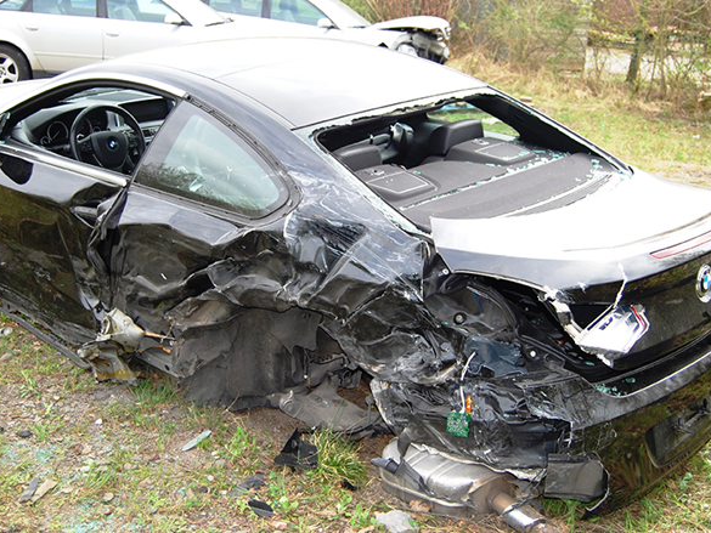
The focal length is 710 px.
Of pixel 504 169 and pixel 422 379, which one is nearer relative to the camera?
pixel 422 379

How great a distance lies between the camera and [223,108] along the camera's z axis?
278 cm

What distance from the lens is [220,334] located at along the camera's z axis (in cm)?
289

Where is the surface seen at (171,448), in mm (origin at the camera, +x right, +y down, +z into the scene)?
(-775, 770, 2981)

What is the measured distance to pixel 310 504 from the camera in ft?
8.82

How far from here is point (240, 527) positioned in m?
2.57

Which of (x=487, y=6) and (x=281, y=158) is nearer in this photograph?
(x=281, y=158)

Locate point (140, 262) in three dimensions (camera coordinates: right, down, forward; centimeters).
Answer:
(-88, -1, 287)

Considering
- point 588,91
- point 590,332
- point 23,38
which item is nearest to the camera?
point 590,332

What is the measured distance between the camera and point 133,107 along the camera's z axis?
419 cm

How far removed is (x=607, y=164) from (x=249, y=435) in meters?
2.02

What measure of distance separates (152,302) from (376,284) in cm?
108

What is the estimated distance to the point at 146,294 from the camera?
9.49 feet

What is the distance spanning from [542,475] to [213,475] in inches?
51.1

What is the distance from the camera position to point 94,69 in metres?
3.22

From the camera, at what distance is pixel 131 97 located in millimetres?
4308

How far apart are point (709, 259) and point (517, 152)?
1.09m

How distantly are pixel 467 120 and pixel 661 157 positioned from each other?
490 cm

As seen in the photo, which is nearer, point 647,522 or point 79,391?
point 647,522

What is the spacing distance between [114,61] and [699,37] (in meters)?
8.13

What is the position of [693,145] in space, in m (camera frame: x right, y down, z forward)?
(3.87, -1.39, 8.15)

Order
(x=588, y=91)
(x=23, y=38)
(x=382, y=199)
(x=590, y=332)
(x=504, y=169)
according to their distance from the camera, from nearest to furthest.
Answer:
(x=590, y=332) → (x=382, y=199) → (x=504, y=169) → (x=23, y=38) → (x=588, y=91)

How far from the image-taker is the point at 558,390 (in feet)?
7.35
